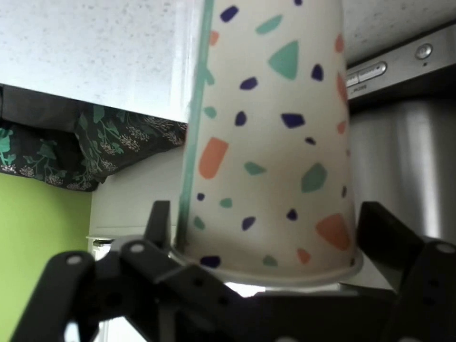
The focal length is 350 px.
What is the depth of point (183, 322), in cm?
10.0
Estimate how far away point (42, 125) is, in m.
1.73
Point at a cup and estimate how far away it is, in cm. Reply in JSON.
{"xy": [267, 214], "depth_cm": 12.4}
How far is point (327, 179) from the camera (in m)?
0.13
